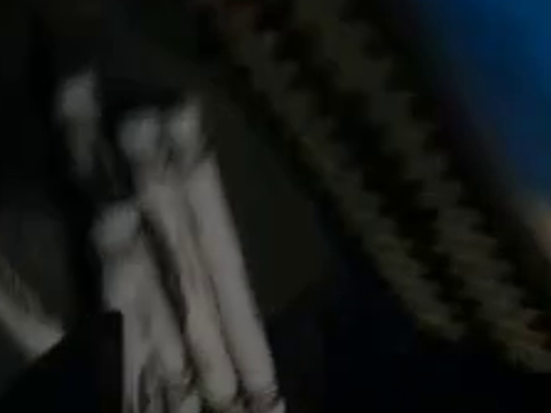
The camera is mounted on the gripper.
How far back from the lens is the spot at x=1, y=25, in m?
0.139
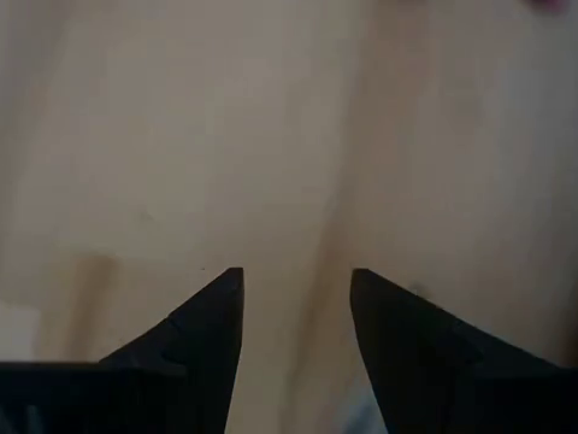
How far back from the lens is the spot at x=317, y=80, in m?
0.143
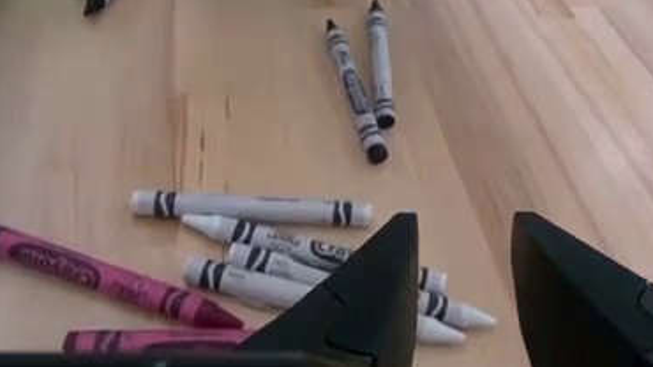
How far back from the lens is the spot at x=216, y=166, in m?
0.225
